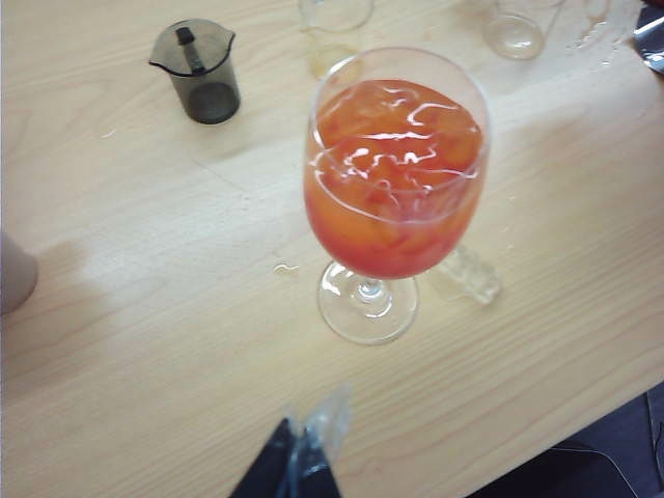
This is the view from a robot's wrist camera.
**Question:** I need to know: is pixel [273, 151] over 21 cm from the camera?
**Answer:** Yes.

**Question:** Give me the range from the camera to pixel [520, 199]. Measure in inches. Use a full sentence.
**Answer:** Relative to the camera, pixel [520, 199] sits at a depth of 14.9 in.

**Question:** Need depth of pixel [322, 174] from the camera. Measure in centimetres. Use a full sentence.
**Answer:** Measured from the camera, pixel [322, 174] is 17.1 cm away.

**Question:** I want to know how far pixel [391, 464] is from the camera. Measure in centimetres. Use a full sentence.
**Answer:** From where the picture was taken, pixel [391, 464] is about 30.0 cm away.

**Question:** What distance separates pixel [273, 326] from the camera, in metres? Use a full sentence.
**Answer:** Pixel [273, 326] is at a depth of 0.335 m.

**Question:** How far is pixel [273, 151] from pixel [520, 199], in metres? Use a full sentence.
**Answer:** The vector from pixel [273, 151] to pixel [520, 199] has a length of 0.205 m.

